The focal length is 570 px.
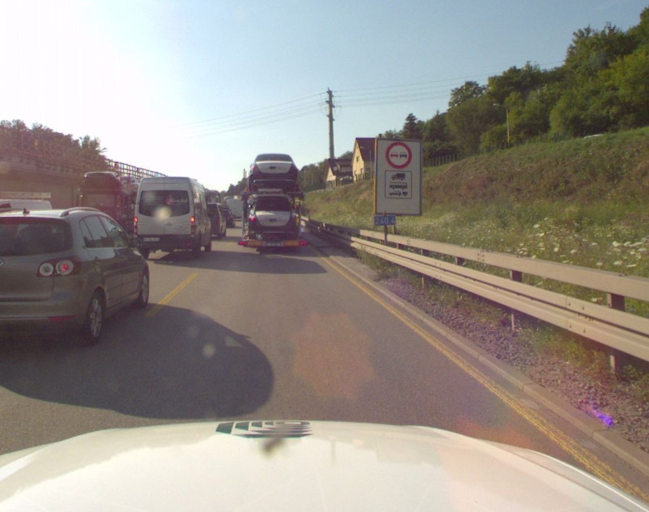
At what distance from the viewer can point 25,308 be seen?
536cm

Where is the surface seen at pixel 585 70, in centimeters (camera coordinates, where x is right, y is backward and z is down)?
(3077, -7140, -2219)

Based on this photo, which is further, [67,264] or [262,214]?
[262,214]

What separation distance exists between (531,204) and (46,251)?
2965 cm

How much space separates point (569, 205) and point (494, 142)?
4632 centimetres

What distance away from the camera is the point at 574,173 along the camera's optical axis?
113ft

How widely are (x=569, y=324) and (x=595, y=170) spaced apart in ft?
98.0

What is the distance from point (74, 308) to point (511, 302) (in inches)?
185

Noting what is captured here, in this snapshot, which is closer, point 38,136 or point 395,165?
point 395,165

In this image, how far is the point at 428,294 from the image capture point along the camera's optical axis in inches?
410

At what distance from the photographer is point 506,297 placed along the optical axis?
6.75 m

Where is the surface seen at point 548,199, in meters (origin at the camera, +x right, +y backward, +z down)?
(11.95, -32.84, -3.16)

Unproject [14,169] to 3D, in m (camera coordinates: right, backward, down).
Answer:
(-19.20, -32.97, -5.20)

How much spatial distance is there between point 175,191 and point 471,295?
1077cm

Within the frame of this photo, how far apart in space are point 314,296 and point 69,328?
523 centimetres

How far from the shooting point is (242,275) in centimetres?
1364

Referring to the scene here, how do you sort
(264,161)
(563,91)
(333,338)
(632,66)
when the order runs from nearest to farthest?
(333,338) < (264,161) < (632,66) < (563,91)

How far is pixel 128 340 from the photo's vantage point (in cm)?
669

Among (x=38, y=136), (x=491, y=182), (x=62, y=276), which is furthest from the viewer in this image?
(x=491, y=182)

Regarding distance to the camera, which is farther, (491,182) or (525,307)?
(491,182)

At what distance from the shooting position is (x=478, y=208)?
3524 centimetres

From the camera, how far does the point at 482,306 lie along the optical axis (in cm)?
846

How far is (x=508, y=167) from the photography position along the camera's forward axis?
44165mm
